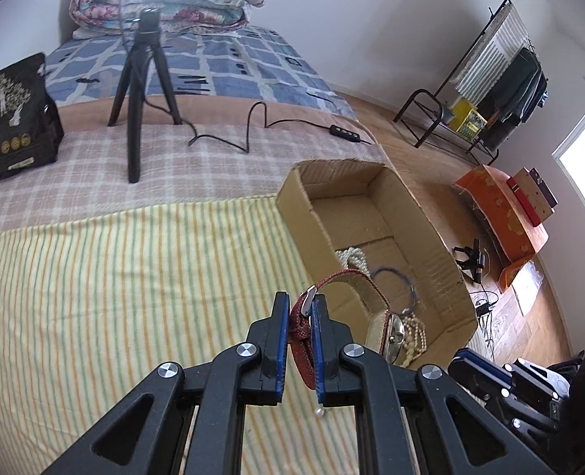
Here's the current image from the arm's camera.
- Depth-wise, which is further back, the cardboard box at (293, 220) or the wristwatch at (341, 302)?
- the cardboard box
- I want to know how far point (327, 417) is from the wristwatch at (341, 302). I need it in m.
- roughly 0.112 m
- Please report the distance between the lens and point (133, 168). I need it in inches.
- About 9.8 in.
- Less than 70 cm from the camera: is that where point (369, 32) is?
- Nope.
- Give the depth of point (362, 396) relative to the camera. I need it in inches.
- 2.4 in.
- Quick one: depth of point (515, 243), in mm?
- Looks like 1071 mm.
